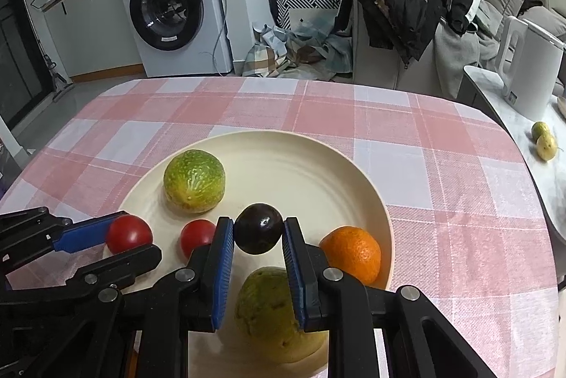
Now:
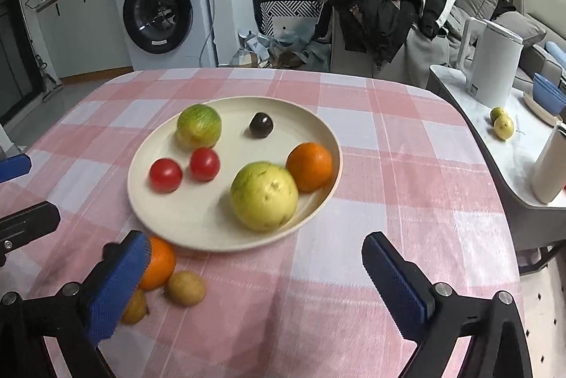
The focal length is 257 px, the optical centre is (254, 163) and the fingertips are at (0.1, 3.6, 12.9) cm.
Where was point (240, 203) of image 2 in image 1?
[249, 336]
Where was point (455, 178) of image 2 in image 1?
[516, 246]
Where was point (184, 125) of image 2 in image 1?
[172, 186]
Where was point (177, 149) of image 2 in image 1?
[167, 209]
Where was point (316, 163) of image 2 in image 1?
[362, 262]
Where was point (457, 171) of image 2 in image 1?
[518, 234]
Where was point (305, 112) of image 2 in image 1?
[340, 158]
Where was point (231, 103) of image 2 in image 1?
[240, 140]
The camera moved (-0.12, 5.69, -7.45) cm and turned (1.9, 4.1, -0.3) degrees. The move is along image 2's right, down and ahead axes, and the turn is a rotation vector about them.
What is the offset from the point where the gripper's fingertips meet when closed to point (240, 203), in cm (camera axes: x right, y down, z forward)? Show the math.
Same point in image 1: (249, 336)
Lens distortion: too large to triangulate
Estimated depth: about 16.6 cm
Right of the camera = (x - centre x) * depth / focal length = (240 - 254) * 16.6 / 257 = -0.9 cm
Down from the camera = (y - centre y) * depth / focal length = (203 - 163) * 16.6 / 257 = 2.6 cm
Offset = (right, down, depth) - fingertips = (-0.9, 2.6, 16.6) - (0.1, 3.6, 12.9) = (-1.0, -1.0, 3.7) cm
Is that point where the fingertips would close? no
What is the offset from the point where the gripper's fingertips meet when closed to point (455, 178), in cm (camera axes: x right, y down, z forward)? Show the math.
Same point in image 1: (516, 246)
Lens distortion: too large to triangulate
Estimated depth: about 20.2 cm
Right of the camera: about 20.5 cm
Down from the camera: about 1.6 cm
Offset = (right, down, depth) - fingertips = (20.5, 1.6, 20.2) - (0.1, 3.6, 12.9) = (20.4, -2.0, 7.3) cm
Is that point where the fingertips would close? no
